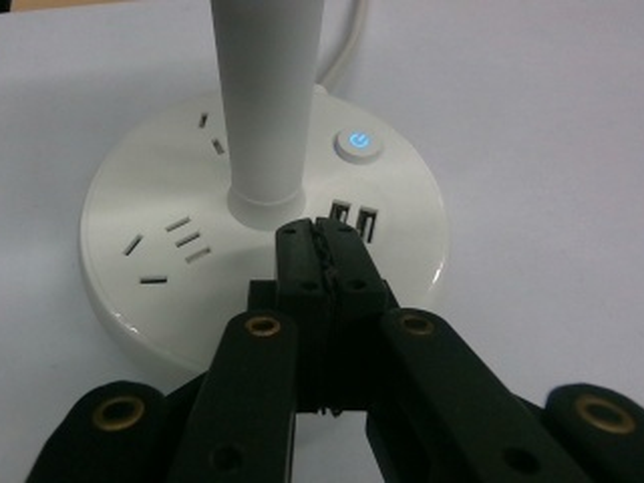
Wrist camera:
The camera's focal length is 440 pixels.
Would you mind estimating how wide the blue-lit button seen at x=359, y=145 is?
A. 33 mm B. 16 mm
B
